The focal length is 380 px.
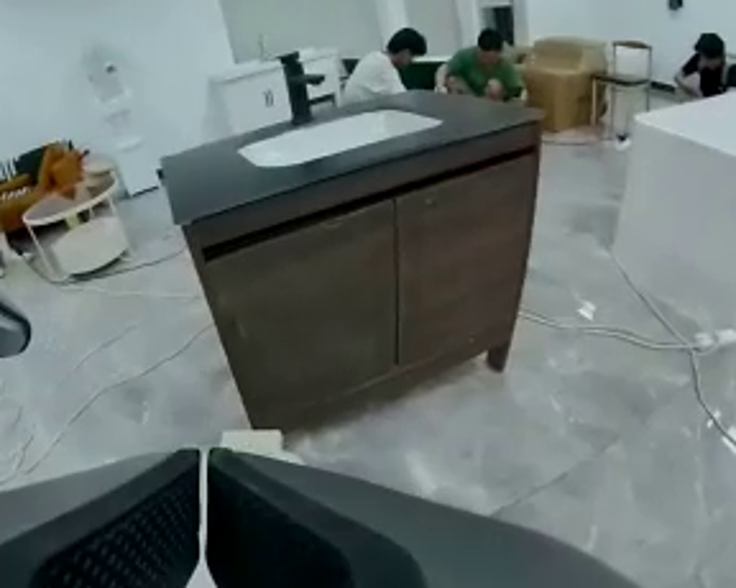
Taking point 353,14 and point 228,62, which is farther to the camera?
point 353,14

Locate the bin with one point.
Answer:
(246,451)

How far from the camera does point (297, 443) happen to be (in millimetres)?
1050

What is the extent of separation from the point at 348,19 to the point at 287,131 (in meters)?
3.20

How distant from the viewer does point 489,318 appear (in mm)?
1086

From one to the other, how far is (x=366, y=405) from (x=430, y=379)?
0.22 m

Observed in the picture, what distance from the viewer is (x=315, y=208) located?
0.65m

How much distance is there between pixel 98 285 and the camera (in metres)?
1.70

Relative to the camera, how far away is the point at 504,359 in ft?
4.05

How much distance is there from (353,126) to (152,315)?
1.17 m

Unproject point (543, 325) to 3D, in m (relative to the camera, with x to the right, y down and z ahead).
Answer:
(0.608, 0.110, 1.409)

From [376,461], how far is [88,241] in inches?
70.78

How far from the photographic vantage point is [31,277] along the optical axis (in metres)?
1.78

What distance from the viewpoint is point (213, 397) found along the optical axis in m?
1.17

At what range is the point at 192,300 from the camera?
1.57 metres

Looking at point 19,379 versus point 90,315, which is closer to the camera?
point 19,379

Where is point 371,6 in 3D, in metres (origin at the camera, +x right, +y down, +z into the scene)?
(0.237, -2.719, 3.329)

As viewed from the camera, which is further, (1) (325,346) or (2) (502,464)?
(2) (502,464)
